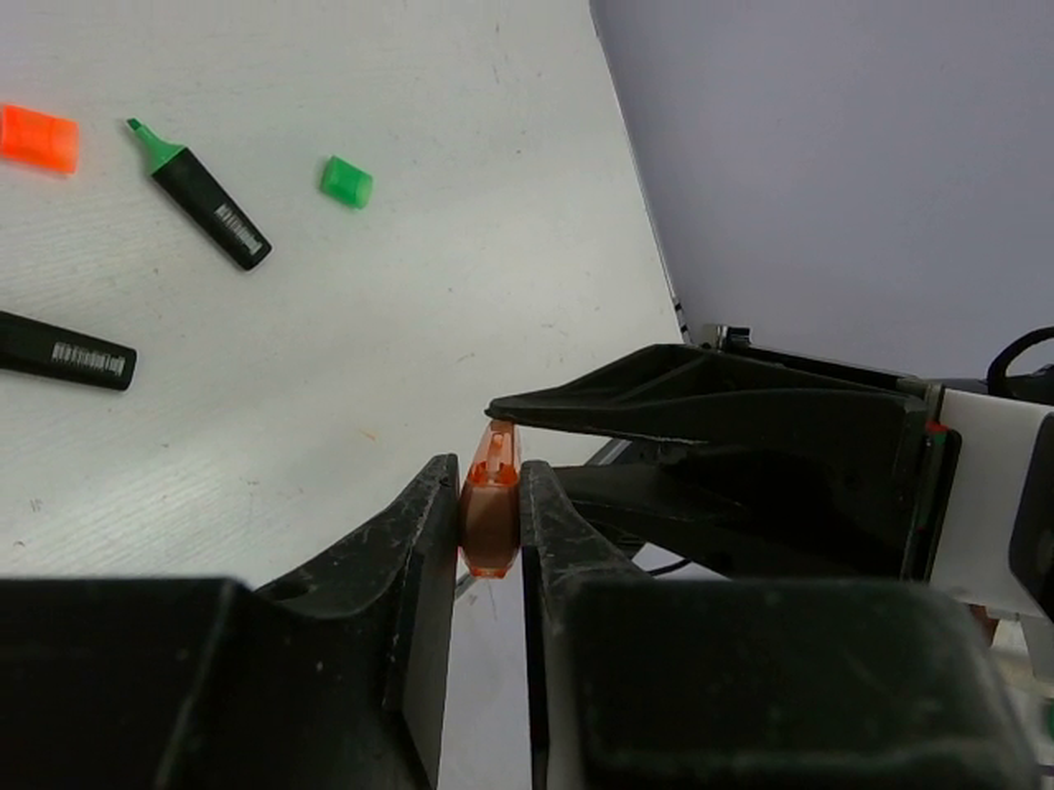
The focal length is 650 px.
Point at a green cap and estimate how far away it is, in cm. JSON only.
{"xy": [349, 185], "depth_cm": 44.8}
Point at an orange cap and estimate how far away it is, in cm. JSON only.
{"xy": [35, 139], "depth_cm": 31.8}
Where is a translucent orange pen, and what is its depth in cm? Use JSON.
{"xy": [488, 539], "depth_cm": 13.4}
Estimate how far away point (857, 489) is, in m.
0.183
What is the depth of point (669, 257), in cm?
82.8
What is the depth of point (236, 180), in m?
0.402
